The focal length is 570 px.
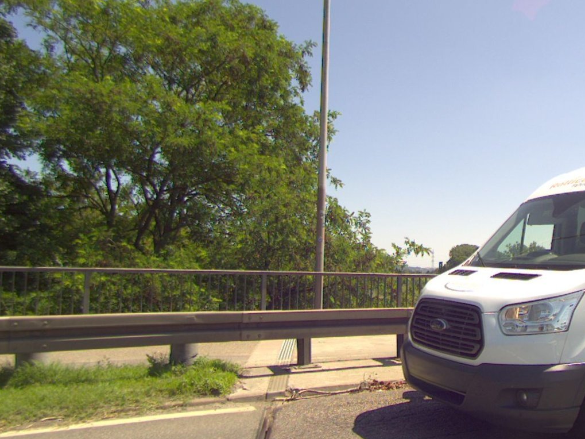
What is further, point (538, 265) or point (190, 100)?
point (190, 100)

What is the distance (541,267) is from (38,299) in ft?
23.5

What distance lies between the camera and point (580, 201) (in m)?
5.51

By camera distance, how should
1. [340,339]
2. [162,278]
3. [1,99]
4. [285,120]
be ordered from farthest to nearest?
1. [285,120]
2. [1,99]
3. [162,278]
4. [340,339]

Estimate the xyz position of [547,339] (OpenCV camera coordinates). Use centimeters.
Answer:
(186, 84, 385)

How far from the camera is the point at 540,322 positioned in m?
3.96

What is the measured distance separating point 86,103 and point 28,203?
3255mm

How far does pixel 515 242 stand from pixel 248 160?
6.84m

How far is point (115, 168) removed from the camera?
47.8ft

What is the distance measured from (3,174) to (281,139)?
6216 millimetres

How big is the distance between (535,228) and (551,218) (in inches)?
10.2

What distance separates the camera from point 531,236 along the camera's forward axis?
567 cm

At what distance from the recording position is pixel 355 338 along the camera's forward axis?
27.0 feet

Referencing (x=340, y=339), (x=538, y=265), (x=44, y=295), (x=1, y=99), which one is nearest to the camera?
(x=538, y=265)

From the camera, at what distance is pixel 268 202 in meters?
9.92

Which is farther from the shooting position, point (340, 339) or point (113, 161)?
point (113, 161)

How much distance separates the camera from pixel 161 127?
38.6ft

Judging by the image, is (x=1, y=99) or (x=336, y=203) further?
(x=1, y=99)

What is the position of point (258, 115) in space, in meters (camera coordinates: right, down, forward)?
(-0.75, -2.32, 13.74)

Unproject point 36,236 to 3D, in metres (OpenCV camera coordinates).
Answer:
(-4.79, 0.34, 11.85)

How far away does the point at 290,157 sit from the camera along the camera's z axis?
44.3 feet

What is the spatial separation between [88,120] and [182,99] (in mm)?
2971

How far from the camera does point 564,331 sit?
12.6 ft
